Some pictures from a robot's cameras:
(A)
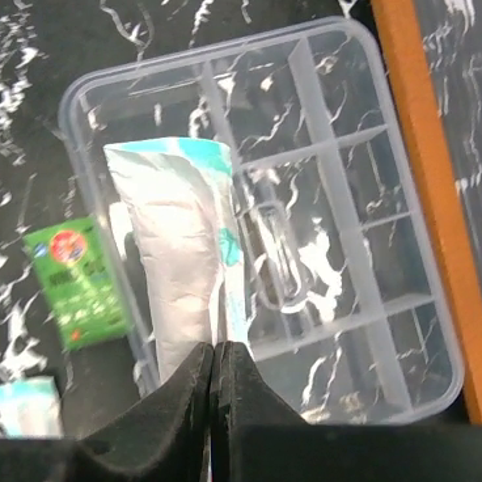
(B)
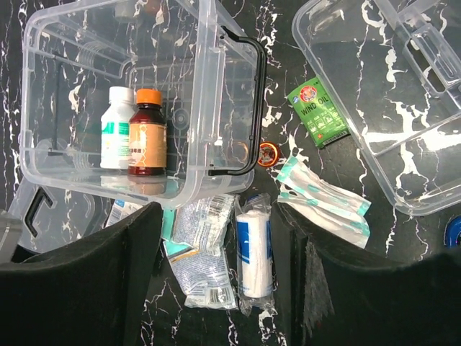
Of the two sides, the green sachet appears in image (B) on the right.
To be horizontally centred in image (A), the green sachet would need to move right.
